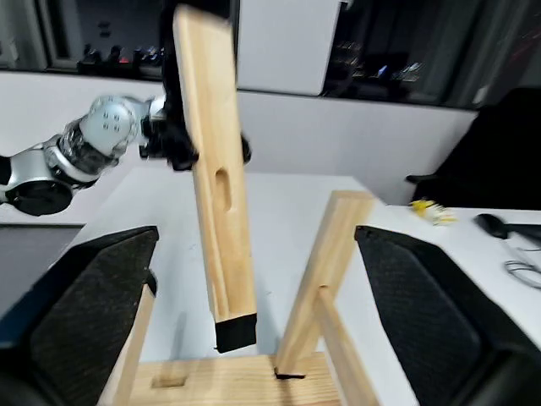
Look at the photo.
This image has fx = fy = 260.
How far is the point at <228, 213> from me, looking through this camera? approx. 199 millimetres
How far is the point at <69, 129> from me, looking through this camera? approx. 328 millimetres
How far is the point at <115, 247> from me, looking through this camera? approx. 75 millimetres
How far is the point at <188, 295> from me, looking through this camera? approx. 421 millimetres
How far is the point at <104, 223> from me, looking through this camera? approx. 575 millimetres
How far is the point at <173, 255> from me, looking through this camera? approx. 502 millimetres
